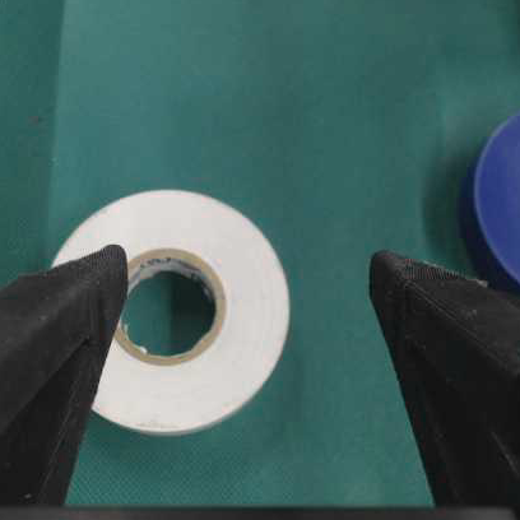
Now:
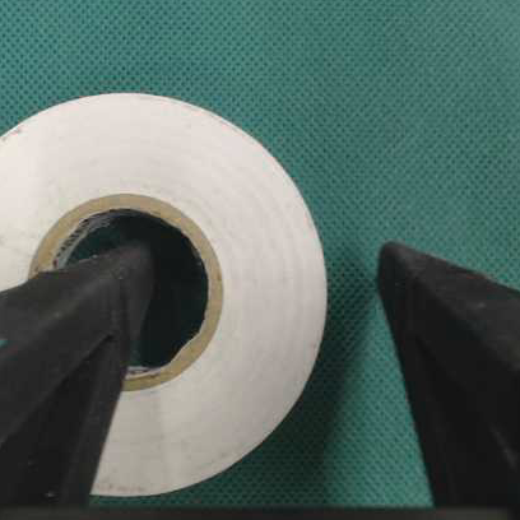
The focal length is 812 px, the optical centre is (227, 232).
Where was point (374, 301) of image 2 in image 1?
[322, 325]
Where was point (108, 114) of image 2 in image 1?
[159, 201]
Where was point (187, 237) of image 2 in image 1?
[203, 275]
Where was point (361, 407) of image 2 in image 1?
[315, 392]
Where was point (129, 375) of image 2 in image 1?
[169, 355]
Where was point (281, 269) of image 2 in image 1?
[261, 292]
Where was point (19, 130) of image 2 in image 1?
[106, 210]
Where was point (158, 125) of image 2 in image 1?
[188, 208]
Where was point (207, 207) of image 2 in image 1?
[217, 255]
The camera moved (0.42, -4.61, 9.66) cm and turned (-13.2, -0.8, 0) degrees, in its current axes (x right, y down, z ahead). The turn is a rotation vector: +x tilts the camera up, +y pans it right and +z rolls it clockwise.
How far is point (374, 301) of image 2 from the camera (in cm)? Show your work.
Match in image 1: (322, 325)
Lens distortion: small
With the camera's turn undone = (322, 325) rotated by (13.2, 0.8, 0) degrees = (334, 137)
Parallax in y = 137 - 301 = -164 px
Pixels from centre = 137 - 232 = -95 px
Depth = (focal length × move down - pixels from centre × move ahead) / parallax = (812 × (-4.61) - (-95) × 9.66) / (-164) = (-3743.32 - (-917.7)) / (-164) = -2825.62 / (-164) = 17.2 cm
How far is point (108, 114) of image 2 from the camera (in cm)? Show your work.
Match in image 1: (159, 201)
Lens distortion: small
With the camera's turn undone = (159, 201) rotated by (13.2, 0.8, 0) degrees = (168, 9)
Parallax in y = 9 - 114 = -105 px
Pixels from centre = 9 - 232 = -223 px
Depth = (focal length × move down - pixels from centre × move ahead) / parallax = (812 × (-4.61) - (-223) × 9.66) / (-105) = (-3743.32 - (-2154.18)) / (-105) = -1589.14 / (-105) = 15.1 cm
